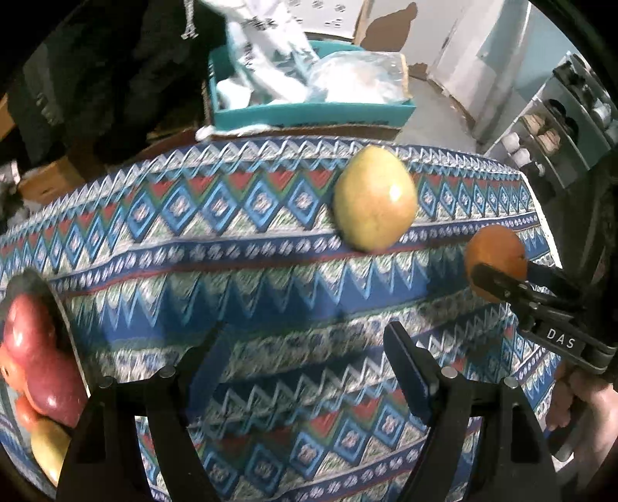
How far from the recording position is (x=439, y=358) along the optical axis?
18.5 cm

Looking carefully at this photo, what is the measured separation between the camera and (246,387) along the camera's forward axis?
142mm

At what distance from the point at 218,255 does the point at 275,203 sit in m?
0.066

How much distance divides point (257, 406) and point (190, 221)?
14.7 cm

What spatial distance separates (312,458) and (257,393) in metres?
0.070

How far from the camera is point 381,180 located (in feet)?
0.503

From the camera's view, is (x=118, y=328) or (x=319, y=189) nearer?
(x=118, y=328)

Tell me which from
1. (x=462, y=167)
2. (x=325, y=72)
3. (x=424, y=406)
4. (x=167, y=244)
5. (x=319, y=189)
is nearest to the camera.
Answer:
(x=424, y=406)

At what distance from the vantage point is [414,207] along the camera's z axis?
16.4 cm

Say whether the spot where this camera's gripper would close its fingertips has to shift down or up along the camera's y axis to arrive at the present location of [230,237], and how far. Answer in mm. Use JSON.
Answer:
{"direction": "up", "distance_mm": 53}

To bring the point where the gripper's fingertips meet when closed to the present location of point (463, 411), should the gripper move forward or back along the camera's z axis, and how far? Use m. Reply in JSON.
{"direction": "back", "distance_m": 0.081}

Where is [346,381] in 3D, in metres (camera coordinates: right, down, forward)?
(0.030, 0.093, 0.164)

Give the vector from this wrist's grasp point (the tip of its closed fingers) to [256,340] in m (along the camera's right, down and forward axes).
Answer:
(-0.036, 0.021, 0.027)

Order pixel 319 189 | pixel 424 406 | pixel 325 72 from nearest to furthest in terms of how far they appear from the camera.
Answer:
1. pixel 424 406
2. pixel 319 189
3. pixel 325 72

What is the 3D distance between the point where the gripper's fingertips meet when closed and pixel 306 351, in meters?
0.048

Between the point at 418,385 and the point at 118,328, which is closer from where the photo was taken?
the point at 418,385

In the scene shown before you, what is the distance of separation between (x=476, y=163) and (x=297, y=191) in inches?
10.85

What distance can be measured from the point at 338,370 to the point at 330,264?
0.086m

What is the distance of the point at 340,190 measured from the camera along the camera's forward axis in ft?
0.558

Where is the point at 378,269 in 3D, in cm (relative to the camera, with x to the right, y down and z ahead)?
(6.3, 0.8, 20.4)

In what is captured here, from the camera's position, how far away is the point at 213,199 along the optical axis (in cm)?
18.2

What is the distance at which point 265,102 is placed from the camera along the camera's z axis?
33.3 centimetres

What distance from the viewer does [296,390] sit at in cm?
15.3

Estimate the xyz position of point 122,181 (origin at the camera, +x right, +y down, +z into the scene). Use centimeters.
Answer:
(-18.2, -7.8, 17.2)

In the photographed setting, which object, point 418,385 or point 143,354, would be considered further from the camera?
point 143,354

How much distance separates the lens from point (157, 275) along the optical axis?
14.8cm

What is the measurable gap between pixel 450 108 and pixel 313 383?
168.6 centimetres
